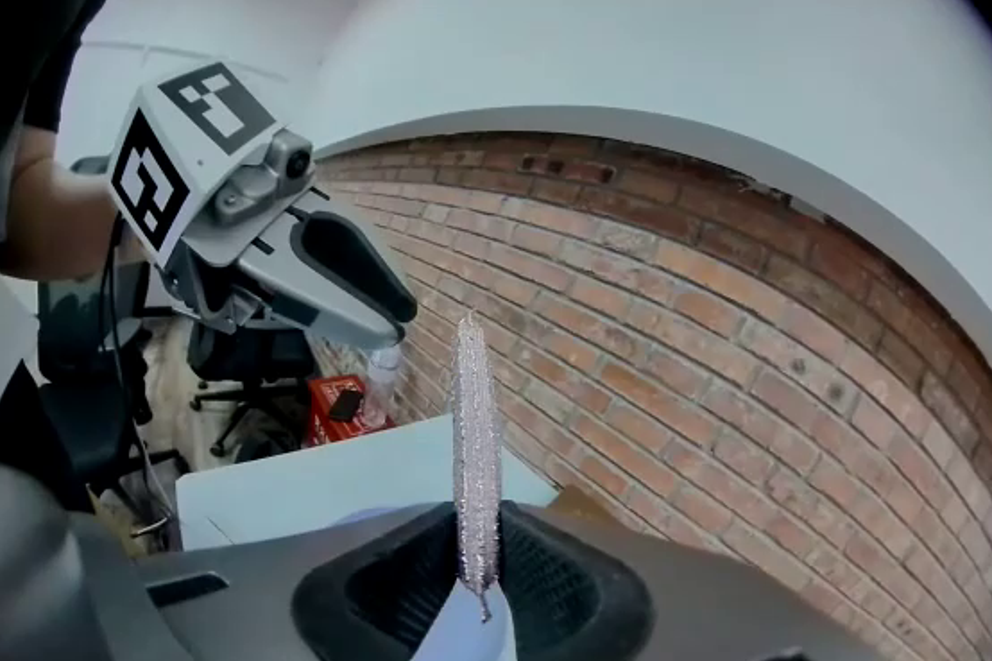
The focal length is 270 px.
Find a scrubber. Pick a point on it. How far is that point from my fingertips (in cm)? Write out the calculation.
Where the fingertips would meet: pixel (458, 496), depth: about 10.7 cm
Scrubber: pixel (473, 436), depth: about 11.0 cm
Ahead = object depth - fingertip depth = 11.0 - 10.7 = 0.3 cm
Right of the fingertips: about 0.6 cm
Down from the fingertips: about -2.5 cm
Total distance = sqrt(ahead^2 + right^2 + down^2) = sqrt(0.3^2 + 0.6^2 + (-2.5)^2) = 2.6 cm
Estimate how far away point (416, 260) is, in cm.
80.1
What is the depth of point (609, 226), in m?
0.45
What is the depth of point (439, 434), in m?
0.59
